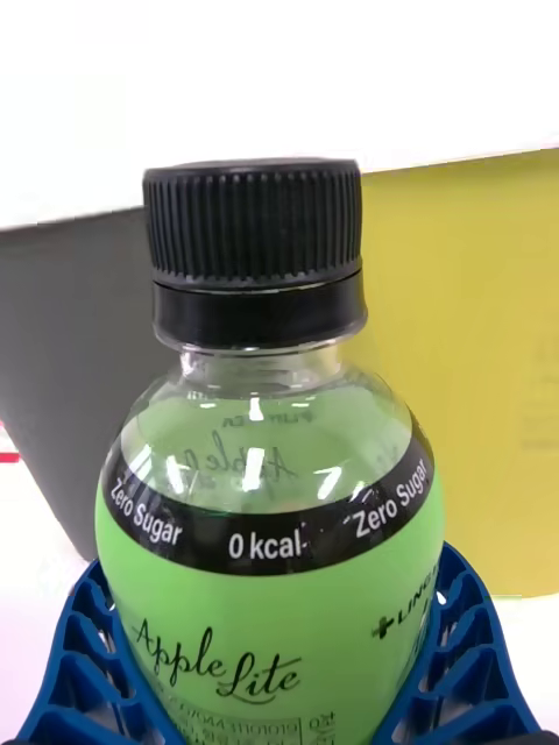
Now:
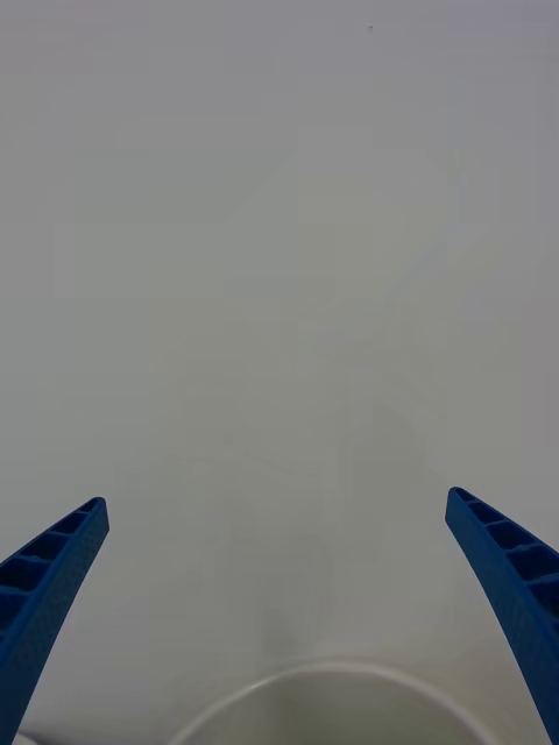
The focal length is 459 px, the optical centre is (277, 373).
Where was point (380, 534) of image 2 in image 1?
out of view
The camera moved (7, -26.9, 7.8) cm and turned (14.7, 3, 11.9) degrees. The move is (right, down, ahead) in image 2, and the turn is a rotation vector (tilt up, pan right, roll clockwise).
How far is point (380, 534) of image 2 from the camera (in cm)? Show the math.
In image 1: out of view, so can't triangulate
Depth ~ 26.9 cm
